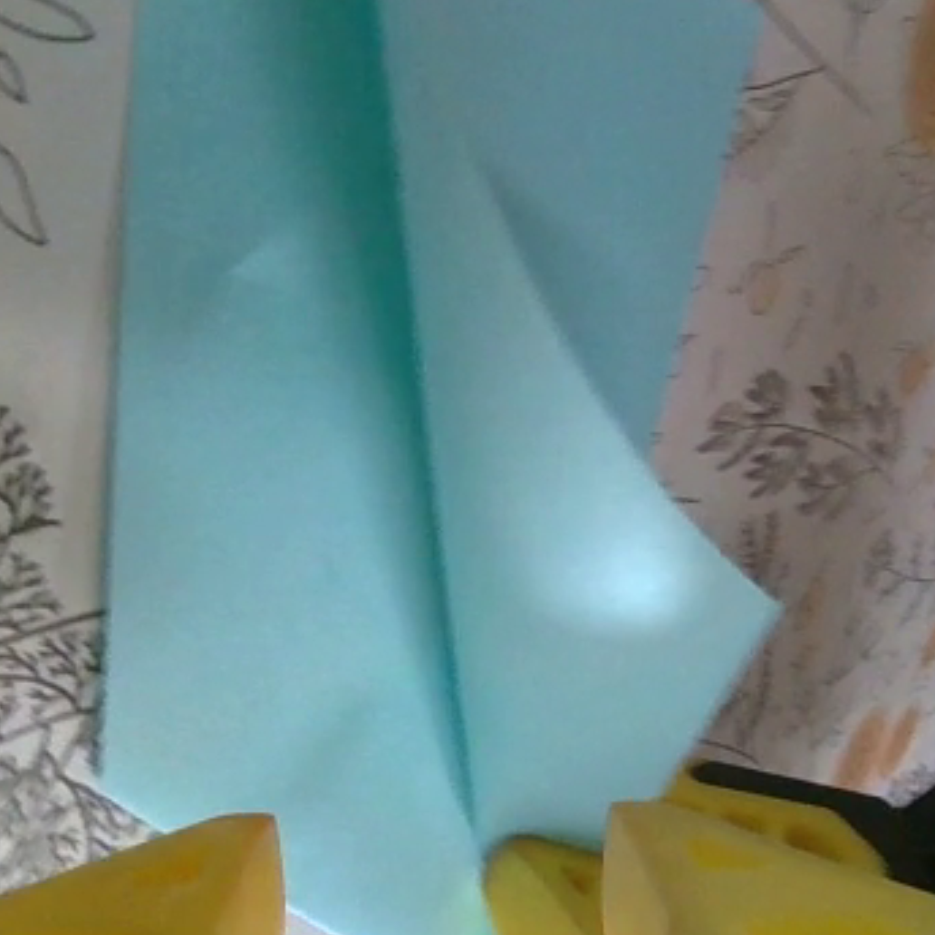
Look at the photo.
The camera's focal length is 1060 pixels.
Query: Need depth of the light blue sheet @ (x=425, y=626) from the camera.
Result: Looks like 14.9 centimetres.
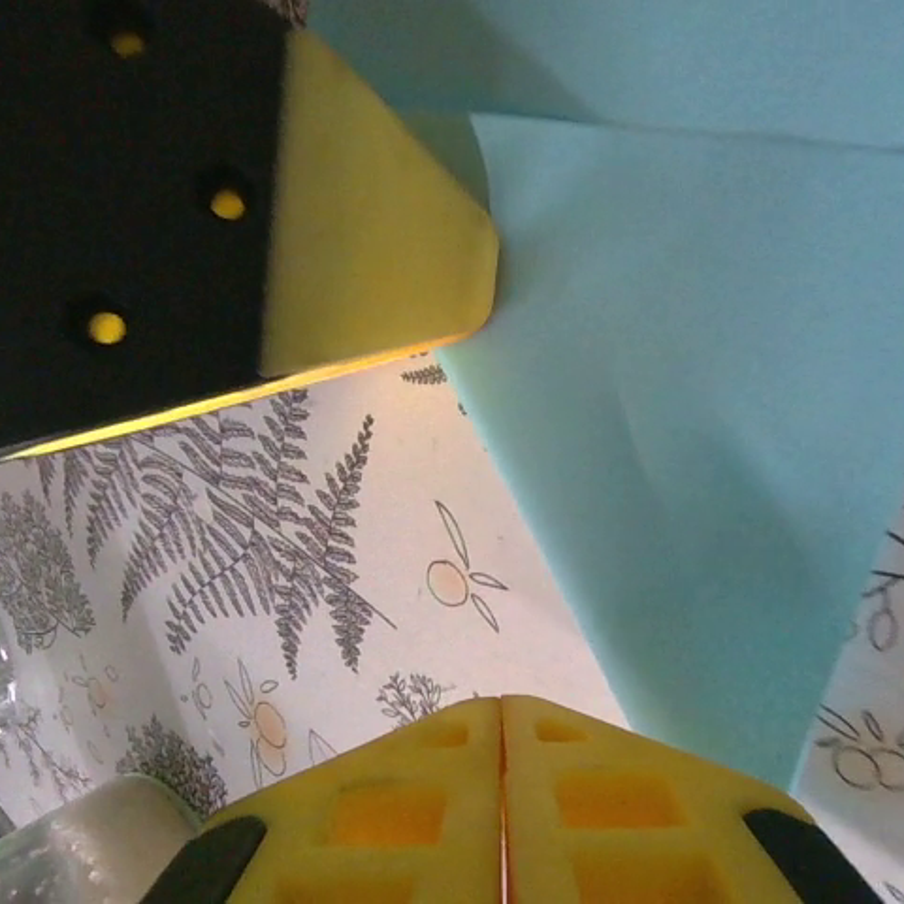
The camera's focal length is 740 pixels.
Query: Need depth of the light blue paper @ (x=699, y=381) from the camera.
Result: Looks like 9.1 centimetres.
